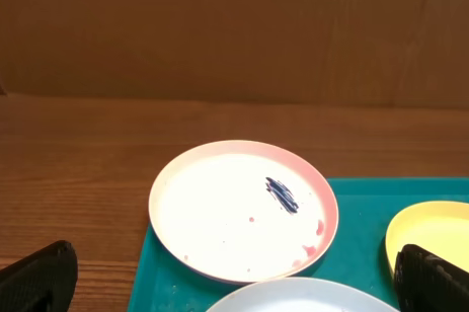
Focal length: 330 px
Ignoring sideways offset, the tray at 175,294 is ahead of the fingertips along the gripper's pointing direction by 11.3 centimetres.
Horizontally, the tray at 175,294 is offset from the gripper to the left.
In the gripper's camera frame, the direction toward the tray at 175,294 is down.
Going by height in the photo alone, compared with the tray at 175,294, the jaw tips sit higher.
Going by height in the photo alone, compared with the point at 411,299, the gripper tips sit higher.
